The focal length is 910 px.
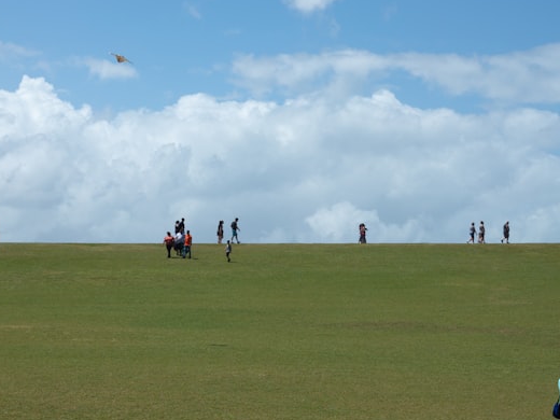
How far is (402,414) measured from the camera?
69.2ft

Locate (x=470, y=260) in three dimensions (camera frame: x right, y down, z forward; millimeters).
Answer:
(13003, 3450, 62670)

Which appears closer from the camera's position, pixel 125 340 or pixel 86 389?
pixel 86 389

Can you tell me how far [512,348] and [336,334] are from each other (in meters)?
7.09

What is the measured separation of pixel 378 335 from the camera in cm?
3672

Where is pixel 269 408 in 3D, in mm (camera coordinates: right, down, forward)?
(-244, 4710, 21445)

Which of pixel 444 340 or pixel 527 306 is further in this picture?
pixel 527 306

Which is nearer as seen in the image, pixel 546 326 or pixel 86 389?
pixel 86 389

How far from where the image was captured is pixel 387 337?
118 ft

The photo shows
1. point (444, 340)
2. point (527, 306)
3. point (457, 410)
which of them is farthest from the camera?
point (527, 306)

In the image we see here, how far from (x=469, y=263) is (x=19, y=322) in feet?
108

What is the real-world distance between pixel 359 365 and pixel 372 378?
2.50 metres

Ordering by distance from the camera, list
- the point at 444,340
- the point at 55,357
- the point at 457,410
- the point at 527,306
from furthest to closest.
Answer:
1. the point at 527,306
2. the point at 444,340
3. the point at 55,357
4. the point at 457,410

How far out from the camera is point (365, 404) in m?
22.2

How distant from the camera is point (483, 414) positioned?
21.4 m

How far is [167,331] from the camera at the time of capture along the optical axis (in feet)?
122

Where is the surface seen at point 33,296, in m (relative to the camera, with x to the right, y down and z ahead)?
(-13.11, 4.63, 48.04)

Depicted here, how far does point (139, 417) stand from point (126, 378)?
535cm

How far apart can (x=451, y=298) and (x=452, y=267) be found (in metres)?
10.8

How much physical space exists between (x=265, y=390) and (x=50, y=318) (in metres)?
19.0

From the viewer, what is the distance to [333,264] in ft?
198

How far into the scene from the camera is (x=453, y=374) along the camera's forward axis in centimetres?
2740

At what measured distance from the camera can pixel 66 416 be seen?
65.6 ft
